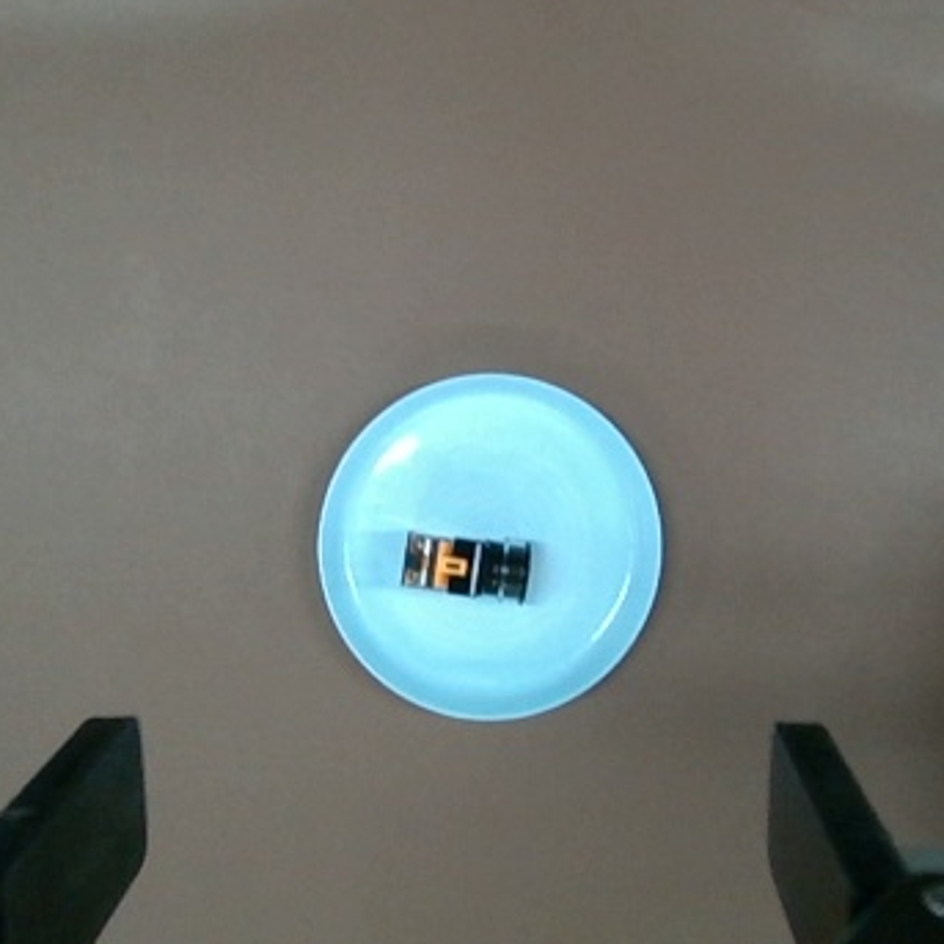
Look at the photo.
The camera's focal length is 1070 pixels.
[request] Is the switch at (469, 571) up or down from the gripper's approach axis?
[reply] Down
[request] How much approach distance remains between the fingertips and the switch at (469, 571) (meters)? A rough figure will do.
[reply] Around 0.39 meters
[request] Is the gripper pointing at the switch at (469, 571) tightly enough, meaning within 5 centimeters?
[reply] Nope
